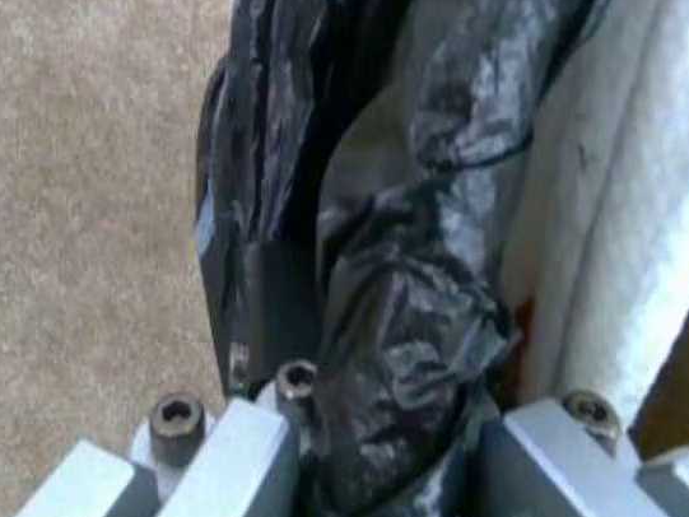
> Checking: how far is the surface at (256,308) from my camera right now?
approximately 11.3 cm
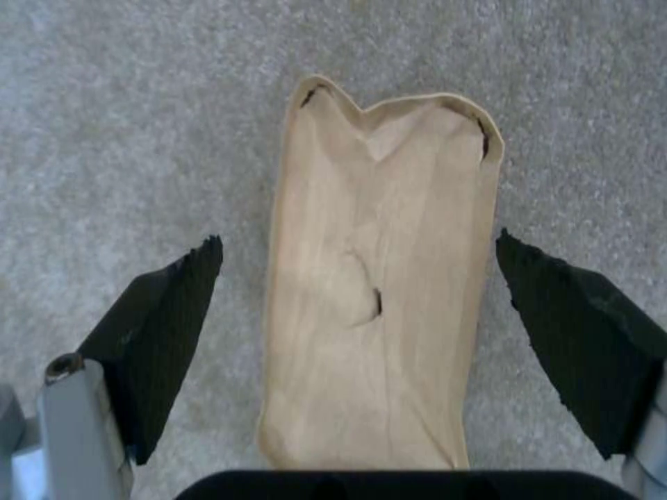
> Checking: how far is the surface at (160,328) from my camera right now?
approximately 8.2 cm
